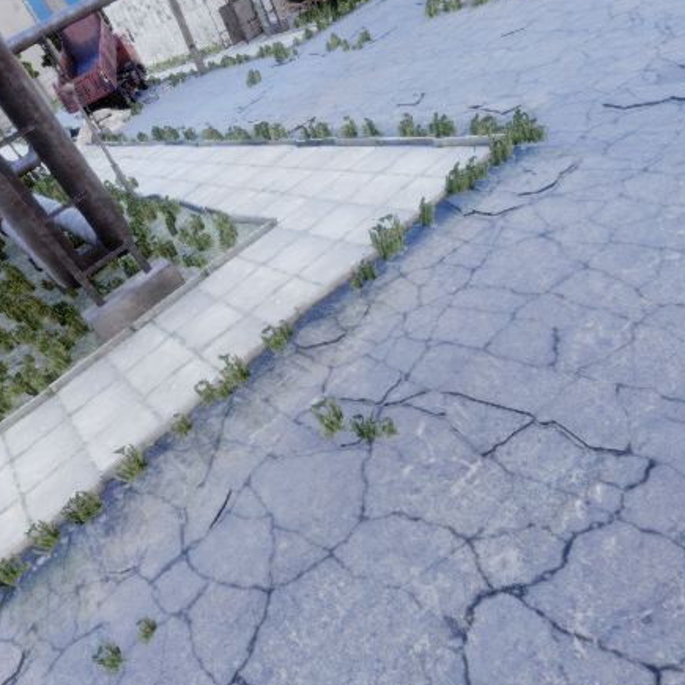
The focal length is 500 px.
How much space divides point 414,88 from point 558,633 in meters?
12.7

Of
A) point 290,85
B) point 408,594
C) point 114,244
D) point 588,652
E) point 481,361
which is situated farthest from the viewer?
point 290,85

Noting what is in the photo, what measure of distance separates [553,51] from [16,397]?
12608mm

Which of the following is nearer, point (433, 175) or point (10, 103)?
point (10, 103)

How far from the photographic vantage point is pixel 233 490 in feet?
16.7

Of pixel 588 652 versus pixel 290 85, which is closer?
pixel 588 652

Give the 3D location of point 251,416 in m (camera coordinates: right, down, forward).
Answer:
(-1.11, 0.90, 5.90)

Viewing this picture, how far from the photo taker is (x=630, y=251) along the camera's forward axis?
5768 mm

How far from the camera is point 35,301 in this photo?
38.0ft

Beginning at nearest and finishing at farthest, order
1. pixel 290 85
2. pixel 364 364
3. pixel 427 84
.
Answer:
pixel 364 364 < pixel 427 84 < pixel 290 85

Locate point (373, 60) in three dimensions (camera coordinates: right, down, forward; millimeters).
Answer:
(913, -8871, 16891)

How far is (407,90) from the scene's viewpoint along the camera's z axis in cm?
1319

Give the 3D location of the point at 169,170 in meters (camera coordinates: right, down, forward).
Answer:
(-5.69, -5.50, 16.51)

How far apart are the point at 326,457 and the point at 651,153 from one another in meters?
5.88

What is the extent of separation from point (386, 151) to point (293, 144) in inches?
145

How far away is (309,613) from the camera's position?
384 centimetres

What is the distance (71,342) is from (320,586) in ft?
24.2

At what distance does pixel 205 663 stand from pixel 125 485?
8.35 ft

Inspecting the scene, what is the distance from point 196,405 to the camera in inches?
252

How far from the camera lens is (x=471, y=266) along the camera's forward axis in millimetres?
6596

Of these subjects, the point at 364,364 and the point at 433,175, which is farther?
the point at 433,175

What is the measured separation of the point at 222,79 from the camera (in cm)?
2668

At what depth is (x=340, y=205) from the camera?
9.49m
